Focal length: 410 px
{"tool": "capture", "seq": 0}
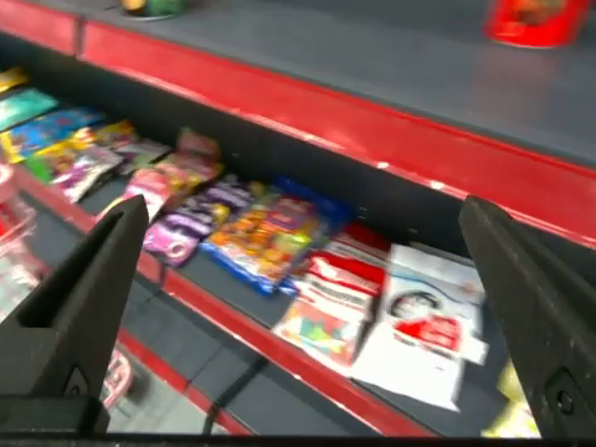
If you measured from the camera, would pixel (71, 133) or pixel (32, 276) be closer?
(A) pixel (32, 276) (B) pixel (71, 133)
B

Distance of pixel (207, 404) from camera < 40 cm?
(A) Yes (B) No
B

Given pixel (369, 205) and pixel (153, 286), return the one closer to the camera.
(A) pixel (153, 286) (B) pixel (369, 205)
B

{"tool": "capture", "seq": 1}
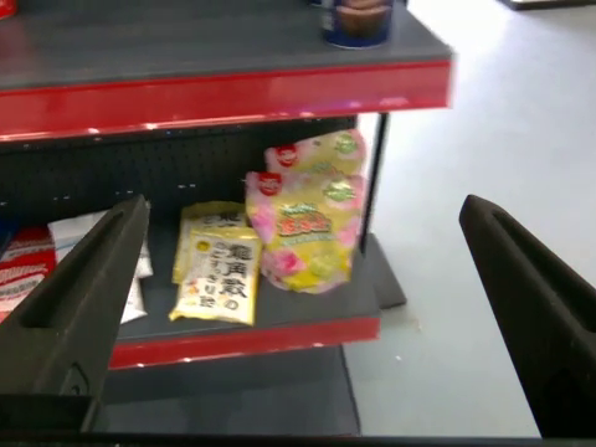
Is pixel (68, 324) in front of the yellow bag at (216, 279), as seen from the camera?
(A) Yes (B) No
A

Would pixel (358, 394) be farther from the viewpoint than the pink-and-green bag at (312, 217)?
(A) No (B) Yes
B

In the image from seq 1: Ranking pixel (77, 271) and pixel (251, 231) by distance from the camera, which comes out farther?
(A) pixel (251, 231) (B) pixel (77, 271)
A

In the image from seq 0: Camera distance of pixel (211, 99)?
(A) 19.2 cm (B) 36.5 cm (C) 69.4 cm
B

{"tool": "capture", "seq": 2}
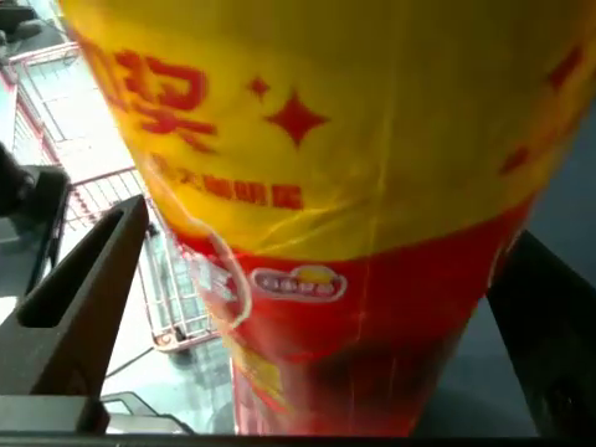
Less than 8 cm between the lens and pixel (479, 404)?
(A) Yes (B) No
B

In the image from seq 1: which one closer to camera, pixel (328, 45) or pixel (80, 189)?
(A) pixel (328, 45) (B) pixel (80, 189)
A

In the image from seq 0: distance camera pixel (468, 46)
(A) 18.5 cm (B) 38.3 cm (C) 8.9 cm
B

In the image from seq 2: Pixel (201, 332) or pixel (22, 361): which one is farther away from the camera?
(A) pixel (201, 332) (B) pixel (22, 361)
A

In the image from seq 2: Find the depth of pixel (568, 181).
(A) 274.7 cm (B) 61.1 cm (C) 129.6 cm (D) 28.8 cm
D

